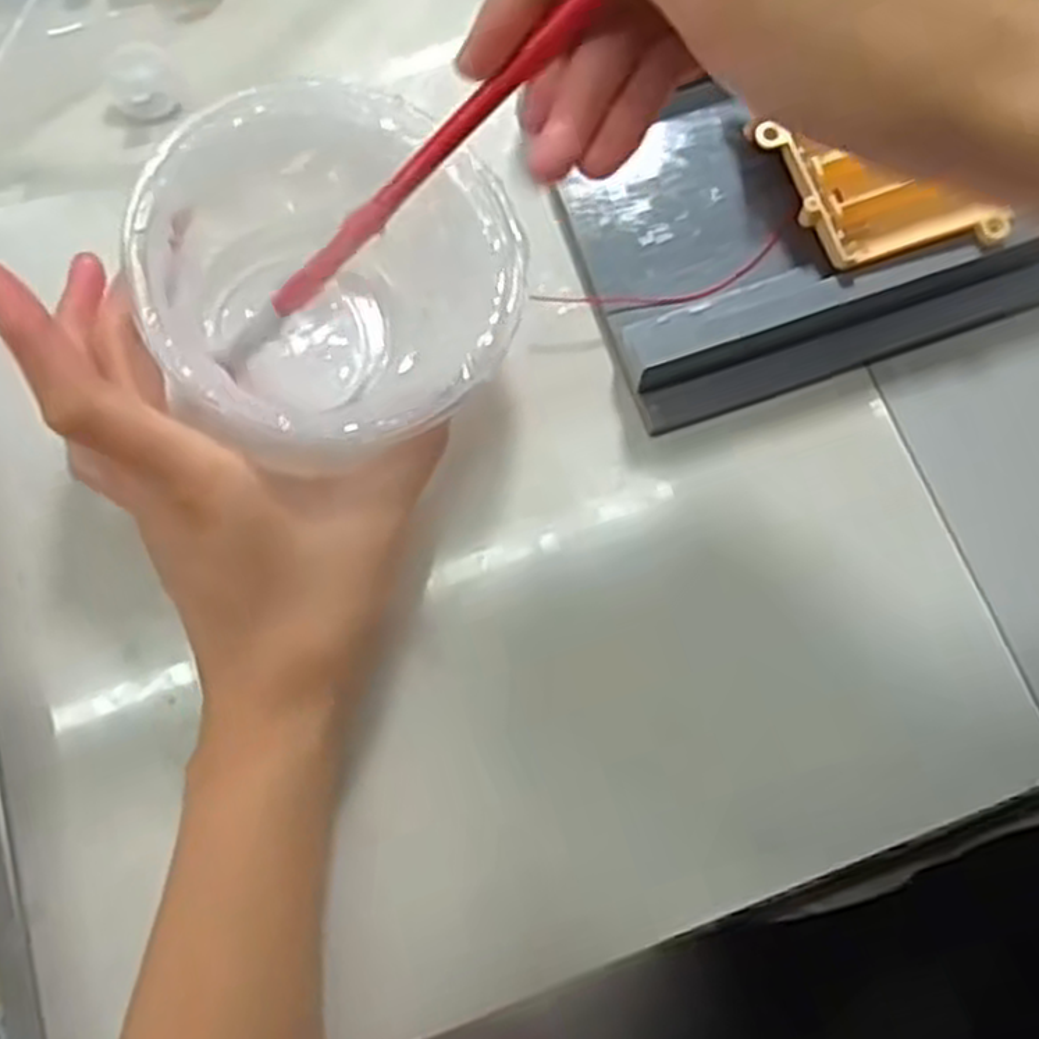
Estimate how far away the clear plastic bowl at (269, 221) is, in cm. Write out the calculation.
Edges: (119, 259), (527, 259)
Physical size ≈ 12.7 cm
Size in the image = 527 - 119 = 408 px
Focal length ≈ 1050 px
Depth = focal length × physical size / size in the image = 1050 × 12.7 / 408 = 32.7 cm
